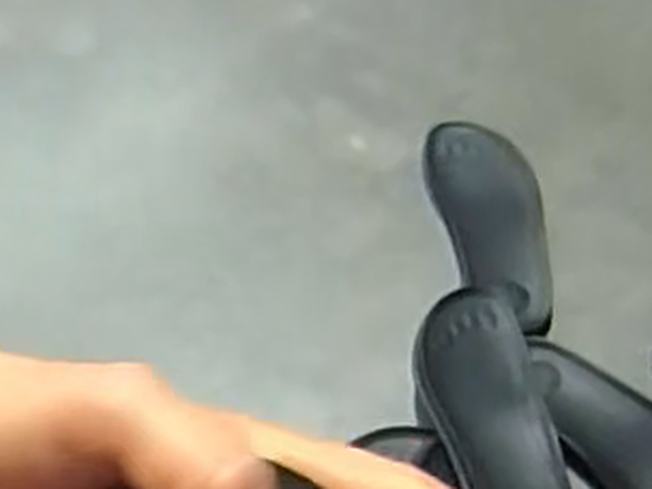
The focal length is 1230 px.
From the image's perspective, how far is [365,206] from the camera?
1.075m

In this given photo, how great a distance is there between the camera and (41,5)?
1.239 metres

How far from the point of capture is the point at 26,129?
113.5 centimetres

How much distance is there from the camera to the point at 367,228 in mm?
1068

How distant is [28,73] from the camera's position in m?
1.167

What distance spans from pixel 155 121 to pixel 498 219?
13.06 inches

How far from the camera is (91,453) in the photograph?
0.839 feet

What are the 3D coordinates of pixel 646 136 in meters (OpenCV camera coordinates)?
(0.285, -0.096, 1.115)

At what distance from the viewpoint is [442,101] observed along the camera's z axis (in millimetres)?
1130

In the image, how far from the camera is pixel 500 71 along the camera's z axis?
1.154 m

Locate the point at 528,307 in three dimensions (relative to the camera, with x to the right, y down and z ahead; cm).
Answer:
(16.3, 5.2, 99.7)

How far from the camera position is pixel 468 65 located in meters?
1.155

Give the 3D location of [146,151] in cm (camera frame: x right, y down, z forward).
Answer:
(-16.5, -8.5, 112.7)
